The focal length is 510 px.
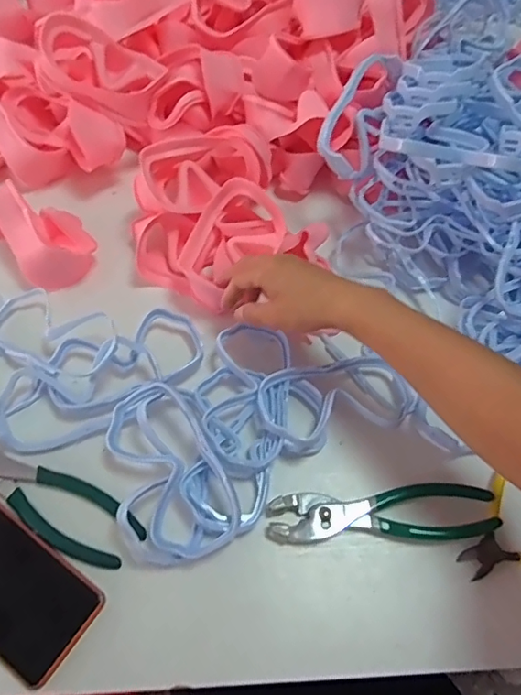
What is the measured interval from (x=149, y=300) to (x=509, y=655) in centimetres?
46.6

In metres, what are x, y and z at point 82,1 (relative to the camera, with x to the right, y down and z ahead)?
(-0.239, -0.466, 0.680)

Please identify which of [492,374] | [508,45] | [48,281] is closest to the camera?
[492,374]

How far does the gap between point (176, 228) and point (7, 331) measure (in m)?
0.206

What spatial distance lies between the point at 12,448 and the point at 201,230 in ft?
0.940

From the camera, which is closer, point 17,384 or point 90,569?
point 90,569

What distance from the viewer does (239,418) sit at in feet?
1.615

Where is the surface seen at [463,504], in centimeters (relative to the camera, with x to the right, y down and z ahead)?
(18.2, 14.1, 46.4)

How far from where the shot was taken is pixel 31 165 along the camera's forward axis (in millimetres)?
597

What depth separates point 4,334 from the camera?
521 millimetres

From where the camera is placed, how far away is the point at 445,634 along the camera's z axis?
1.401ft

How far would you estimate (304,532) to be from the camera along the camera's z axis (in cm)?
45.1

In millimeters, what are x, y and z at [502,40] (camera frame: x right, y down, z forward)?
(320, -407, 669)

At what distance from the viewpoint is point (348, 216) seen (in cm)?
64.3

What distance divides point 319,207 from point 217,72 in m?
0.195

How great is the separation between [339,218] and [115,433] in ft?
1.242

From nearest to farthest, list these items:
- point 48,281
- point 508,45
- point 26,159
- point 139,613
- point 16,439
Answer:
1. point 139,613
2. point 16,439
3. point 48,281
4. point 26,159
5. point 508,45

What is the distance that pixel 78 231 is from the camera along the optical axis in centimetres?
55.9

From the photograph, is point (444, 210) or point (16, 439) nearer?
point (16, 439)

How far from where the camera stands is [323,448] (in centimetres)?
49.8

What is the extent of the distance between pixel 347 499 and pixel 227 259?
0.271 meters

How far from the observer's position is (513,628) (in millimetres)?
428
